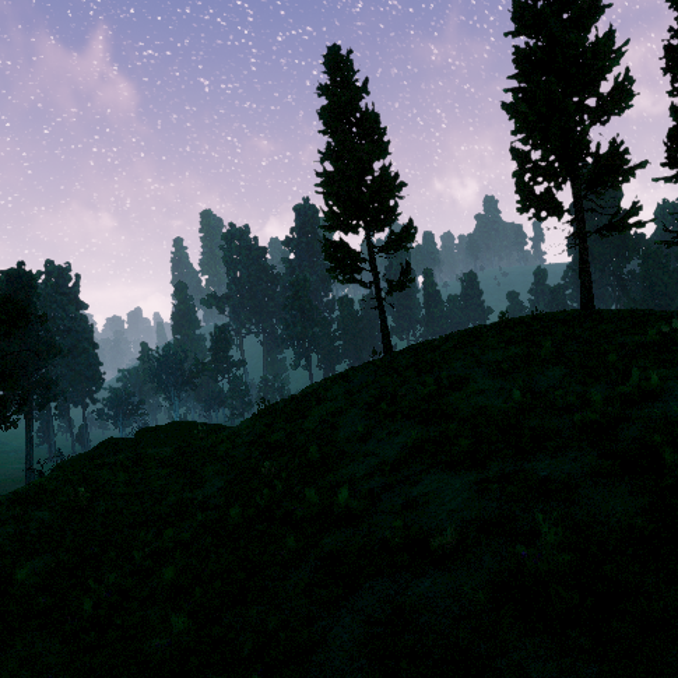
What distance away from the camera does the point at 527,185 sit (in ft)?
56.9

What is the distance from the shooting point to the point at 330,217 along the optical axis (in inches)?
903

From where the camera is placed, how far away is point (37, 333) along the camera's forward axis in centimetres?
7793

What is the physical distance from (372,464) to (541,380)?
4.62 metres

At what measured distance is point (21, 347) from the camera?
2958 inches

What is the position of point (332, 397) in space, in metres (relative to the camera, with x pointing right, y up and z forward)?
(-0.23, -2.38, 18.06)

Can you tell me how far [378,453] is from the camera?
10932mm

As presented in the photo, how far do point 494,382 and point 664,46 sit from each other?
1999 centimetres

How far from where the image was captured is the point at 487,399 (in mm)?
11039

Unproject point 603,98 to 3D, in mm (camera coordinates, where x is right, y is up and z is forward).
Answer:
(9544, 8644, 15442)

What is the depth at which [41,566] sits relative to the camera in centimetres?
1081

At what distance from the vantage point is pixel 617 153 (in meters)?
14.3

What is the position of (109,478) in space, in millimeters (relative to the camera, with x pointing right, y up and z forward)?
(-8343, -5133, 16997)

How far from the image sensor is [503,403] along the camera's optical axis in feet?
33.6
